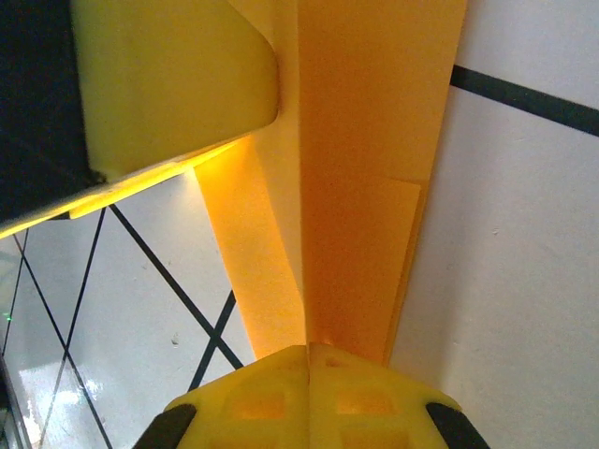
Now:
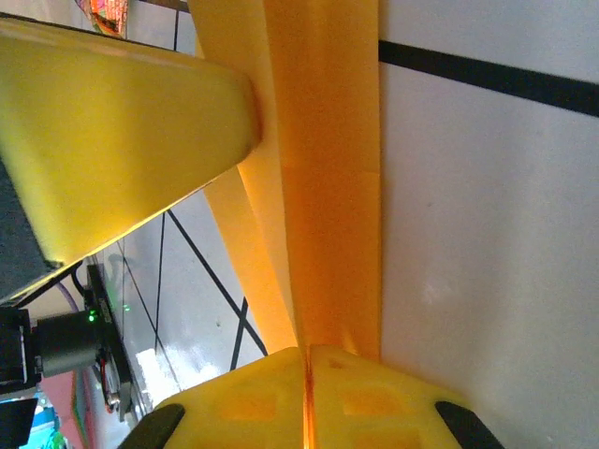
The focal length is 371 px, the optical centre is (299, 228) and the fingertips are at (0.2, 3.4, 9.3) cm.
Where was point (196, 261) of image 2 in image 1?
[149, 268]
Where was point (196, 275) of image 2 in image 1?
[146, 284]
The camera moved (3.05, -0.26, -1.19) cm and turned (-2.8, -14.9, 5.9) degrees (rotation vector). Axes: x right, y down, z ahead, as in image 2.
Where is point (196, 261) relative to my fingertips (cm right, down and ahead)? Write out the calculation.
Same point in image 1: (149, 268)
Lens distortion: small
Without the rotation = (149, 268) rotated by (2.8, 14.9, -5.9) degrees = (257, 257)
Disparity in x = 257 - 196 = 61 px
Pixels from centre = 257 - 299 = -42 px
Depth = (focal length · move right - pixels from centre · move ahead) / disparity = (371 · 3.05 - (-42) · (-1.19)) / 61 = (1131.55 - 49.98) / 61 = 1081.57 / 61 = 17.7 cm
Right of the camera = (x - centre x) · depth / focal length = (196 - 299) · 17.7 / 371 = -4.9 cm
Down from the camera = (y - centre y) · depth / focal length = (261 - 228) · 17.7 / 371 = 1.6 cm
Offset = (right, down, depth) - fingertips = (-4.9, 1.6, 17.7) - (0.2, 3.4, 9.3) = (-5.1, -1.8, 8.4) cm
Between the fingers? no
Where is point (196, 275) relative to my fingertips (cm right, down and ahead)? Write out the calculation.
Same point in image 1: (146, 284)
Lens distortion: small
Without the rotation = (146, 284) rotated by (2.8, 14.9, -5.9) degrees = (256, 272)
Disparity in x = 256 - 196 = 60 px
Pixels from centre = 256 - 299 = -43 px
Depth = (focal length · move right - pixels from centre · move ahead) / disparity = (371 · 3.05 - (-43) · (-1.19)) / 60 = (1131.55 - 51.17) / 60 = 1080.38 / 60 = 18.0 cm
Right of the camera = (x - centre x) · depth / focal length = (196 - 299) · 18.0 / 371 = -5.0 cm
Down from the camera = (y - centre y) · depth / focal length = (275 - 228) · 18.0 / 371 = 2.3 cm
Offset = (right, down, depth) - fingertips = (-5.0, 2.3, 18.0) - (0.2, 3.4, 9.3) = (-5.2, -1.1, 8.7) cm
Between the fingers? no
